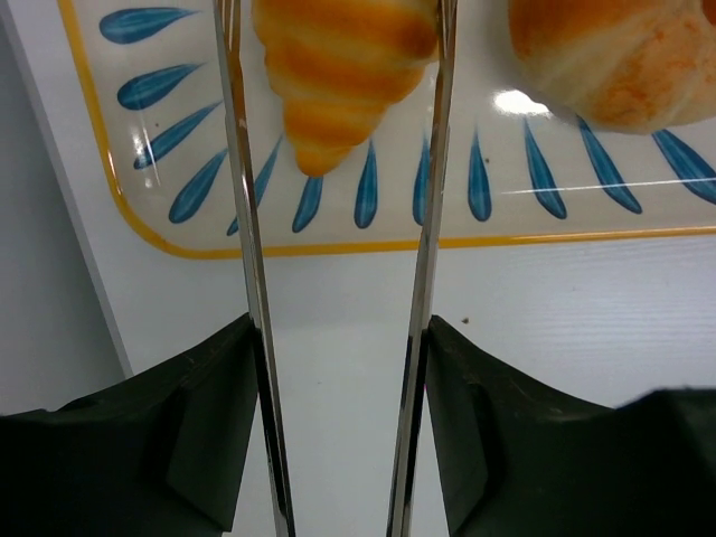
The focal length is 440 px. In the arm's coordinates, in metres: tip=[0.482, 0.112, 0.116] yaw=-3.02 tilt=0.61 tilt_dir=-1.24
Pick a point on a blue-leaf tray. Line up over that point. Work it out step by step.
Blue-leaf tray: pixel (335, 245)
Where the gripper would land: (374, 255)
Error right in the image ≈ -0.021 m
Error up in the image ≈ 0.006 m
Image right, in the arm's axes = (cos(yaw), sin(yaw)) = (cos(-3.02), sin(-3.02)) = (-0.993, -0.121)
Image up, in the arm's axes = (-sin(yaw), cos(yaw)) = (0.121, -0.993)
Move = error right × image right + error up × image up = -0.021 × (-0.993, -0.121) + 0.006 × (0.121, -0.993) = (0.022, -0.003) m
New position = tip + move = (0.482, 0.112) + (0.022, -0.003) = (0.504, 0.109) m
Distance to move = √(0.022² + (-0.003)²) = 0.022 m
Lined up already (within 0.02 m)? 0.022 ≥ 0.02, so no
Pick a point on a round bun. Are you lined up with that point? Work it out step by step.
Round bun: pixel (627, 60)
Where the gripper would land: (374, 255)
Error right in the image ≈ 0.098 m
Error up in the image ≈ 0.088 m
Image right, in the arm's axes = (cos(yaw), sin(yaw)) = (cos(-3.02), sin(-3.02)) = (-0.993, -0.121)
Image up, in the arm's axes = (-sin(yaw), cos(yaw)) = (0.121, -0.993)
Move = error right × image right + error up × image up = 0.098 × (-0.993, -0.121) + 0.088 × (0.121, -0.993) = (-0.087, -0.099) m
New position = tip + move = (0.482, 0.112) + (-0.087, -0.099) = (0.395, 0.013) m
Distance to move = √((-0.087)² + (-0.099)²) = 0.132 m
Lined up (within 0.02 m)? 0.132 ≥ 0.02, so no
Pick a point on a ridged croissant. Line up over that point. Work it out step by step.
Ridged croissant: pixel (335, 91)
Where the gripper would land: (374, 255)
Error right in the image ≈ -0.014 m
Error up in the image ≈ 0.081 m
Image right, in the arm's axes = (cos(yaw), sin(yaw)) = (cos(-3.02), sin(-3.02)) = (-0.993, -0.121)
Image up, in the arm's axes = (-sin(yaw), cos(yaw)) = (0.121, -0.993)
Move = error right × image right + error up × image up = -0.014 × (-0.993, -0.121) + 0.081 × (0.121, -0.993) = (0.024, -0.079) m
New position = tip + move = (0.482, 0.112) + (0.024, -0.079) = (0.506, 0.033) m
Distance to move = √(0.024² + (-0.079)²) = 0.083 m
Lined up already (within 0.02 m)? 0.083 ≥ 0.02, so no
